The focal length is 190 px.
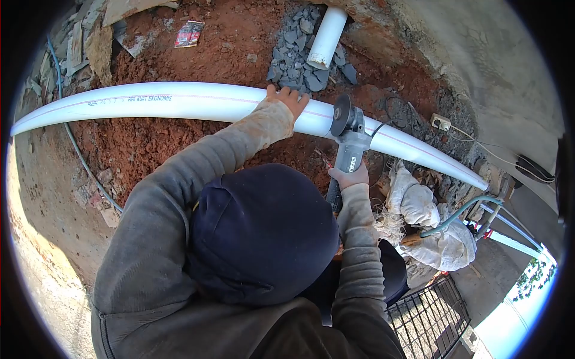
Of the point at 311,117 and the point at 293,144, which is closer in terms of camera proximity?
the point at 311,117

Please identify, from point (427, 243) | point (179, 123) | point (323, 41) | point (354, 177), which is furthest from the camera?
point (427, 243)

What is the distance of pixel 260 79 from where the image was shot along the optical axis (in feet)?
1.848

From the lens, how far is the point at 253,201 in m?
0.163

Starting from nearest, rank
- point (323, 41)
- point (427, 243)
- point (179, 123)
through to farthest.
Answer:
point (179, 123)
point (323, 41)
point (427, 243)

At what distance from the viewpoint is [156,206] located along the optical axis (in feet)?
0.542

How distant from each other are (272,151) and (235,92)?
0.301 m

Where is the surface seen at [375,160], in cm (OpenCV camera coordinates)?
(34.2, -8.1, 67.4)

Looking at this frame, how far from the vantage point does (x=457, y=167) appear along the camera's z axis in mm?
691

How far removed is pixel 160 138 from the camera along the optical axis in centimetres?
43.6

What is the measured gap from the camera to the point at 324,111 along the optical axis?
1.355 feet

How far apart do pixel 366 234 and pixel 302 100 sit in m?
0.316

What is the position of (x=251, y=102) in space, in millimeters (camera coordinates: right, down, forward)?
(-79, -162, 353)

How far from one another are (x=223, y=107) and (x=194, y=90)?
0.079 m

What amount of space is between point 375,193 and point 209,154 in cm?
67.6

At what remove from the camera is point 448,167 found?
65.8 cm

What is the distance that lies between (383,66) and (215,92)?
84.5cm

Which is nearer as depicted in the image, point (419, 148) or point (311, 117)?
point (311, 117)

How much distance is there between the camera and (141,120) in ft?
1.456

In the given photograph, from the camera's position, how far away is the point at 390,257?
399mm

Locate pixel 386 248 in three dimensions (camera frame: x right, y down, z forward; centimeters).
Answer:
(25.7, 17.9, 41.6)

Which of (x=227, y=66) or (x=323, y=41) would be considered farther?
(x=323, y=41)

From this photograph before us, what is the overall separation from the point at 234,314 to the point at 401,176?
2.086 ft
